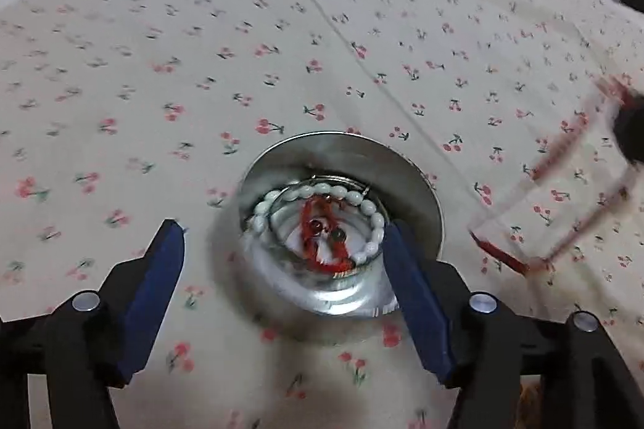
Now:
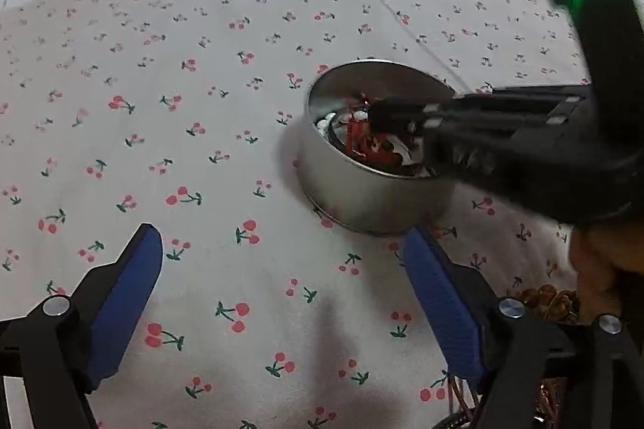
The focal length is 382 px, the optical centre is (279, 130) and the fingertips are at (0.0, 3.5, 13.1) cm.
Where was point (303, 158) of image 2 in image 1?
[240, 252]
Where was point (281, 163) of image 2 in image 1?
[214, 263]
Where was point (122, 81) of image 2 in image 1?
[34, 149]
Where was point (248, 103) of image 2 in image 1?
[175, 180]
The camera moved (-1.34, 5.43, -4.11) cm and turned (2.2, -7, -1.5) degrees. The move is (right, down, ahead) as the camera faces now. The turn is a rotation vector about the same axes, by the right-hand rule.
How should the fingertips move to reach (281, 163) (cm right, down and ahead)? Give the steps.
Same point in image 1: (214, 263)
Lens distortion: small
Corrected for the turn = (214, 263) rotated by (-2.2, 7, 1.5) degrees = (257, 277)
Disparity in y = 277 - 163 = 114 px
Pixels from centre = 277 - 130 = 147 px
Depth = (focal length · move down - pixels from centre · move ahead) / disparity = (382 · 5.43 - 147 · (-4.11)) / 114 = (2074.26 - (-604.17)) / 114 = 2678.43 / 114 = 23.5 cm
Right of the camera = (x - centre x) · depth / focal length = (281 - 279) · 23.5 / 382 = 0.1 cm
Down from the camera = (y - centre y) · depth / focal length = (163 - 130) · 23.5 / 382 = 2.0 cm
From the fingertips = (right, down, depth) - fingertips = (0.1, 2.0, 23.5) - (0.0, 3.5, 13.1) = (0.1, -1.5, 10.4) cm
Between the fingers? no
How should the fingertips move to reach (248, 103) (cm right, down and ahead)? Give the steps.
Same point in image 1: (175, 180)
Lens distortion: small
Corrected for the turn = (175, 180) rotated by (-2.2, 7, 1.5) degrees = (222, 191)
Disparity in y = 191 - 103 = 88 px
Pixels from centre = 191 - 130 = 61 px
Depth = (focal length · move down - pixels from centre · move ahead) / disparity = (382 · 5.43 - 61 · (-4.11)) / 88 = (2074.26 - (-250.71)) / 88 = 2324.97 / 88 = 26.4 cm
Right of the camera = (x - centre x) · depth / focal length = (248 - 279) · 26.4 / 382 = -2.1 cm
Down from the camera = (y - centre y) · depth / focal length = (103 - 130) · 26.4 / 382 = -1.9 cm
From the fingertips = (right, down, depth) - fingertips = (-2.1, -1.9, 26.4) - (0.0, 3.5, 13.1) = (-2.1, -5.4, 13.3) cm
Between the fingers? no
